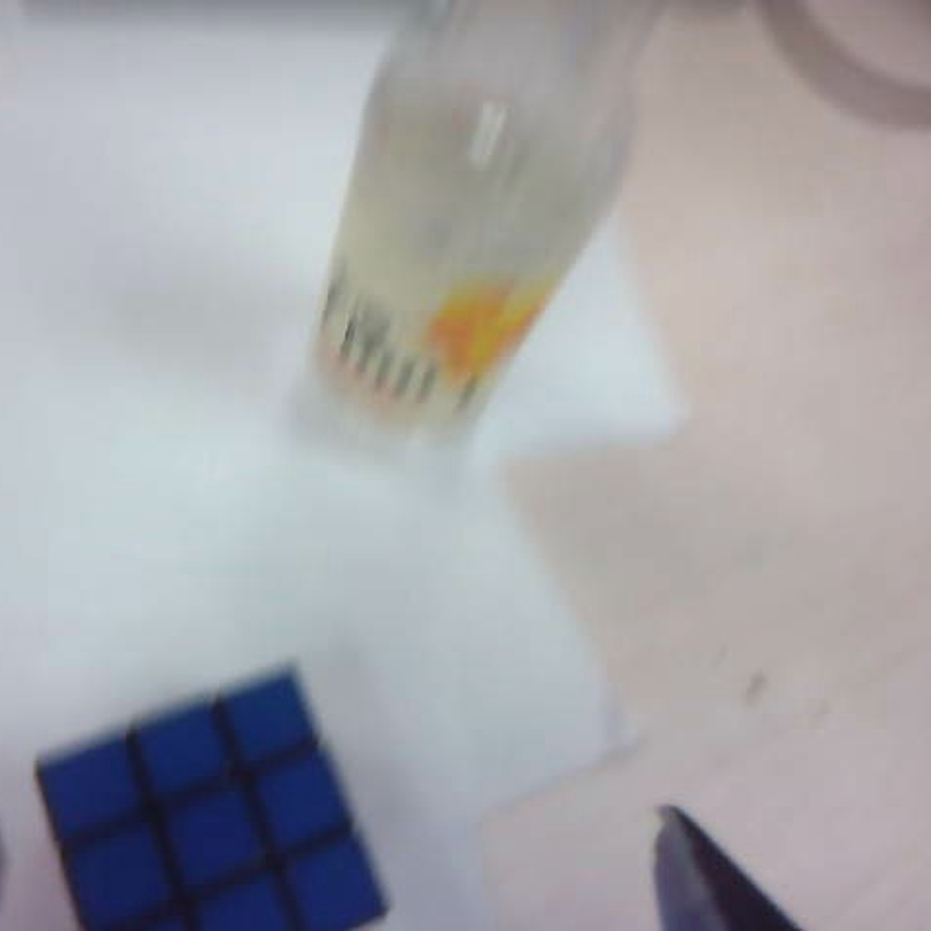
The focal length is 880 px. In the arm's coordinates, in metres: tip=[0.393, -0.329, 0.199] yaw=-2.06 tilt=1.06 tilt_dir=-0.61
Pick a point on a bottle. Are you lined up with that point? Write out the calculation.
Bottle: at (495, 134)
Spot straight below the gripper: (250, 905)
Offset right in the picture: about 0.028 m
Offset up in the picture: about 0.136 m
Picture right, in the arm's axes = (cos(yaw), sin(yaw)) = (cos(-2.06), sin(-2.06)) = (-0.470, -0.883)
Picture up, in the arm's axes = (-sin(yaw), cos(yaw)) = (0.883, -0.470)
Move = offset right * picture right + offset up * picture up = 0.028 * (-0.470, -0.883) + 0.136 * (0.883, -0.470) = (0.107, -0.089) m
Goal = tip + move = (0.393, -0.329) + (0.107, -0.089) = (0.500, -0.418) m
Distance to move = sqrt(0.107^2 + (-0.089)^2) = 0.139 m
Lined up (within 0.02 m)? 0.139 >= 0.02, so no
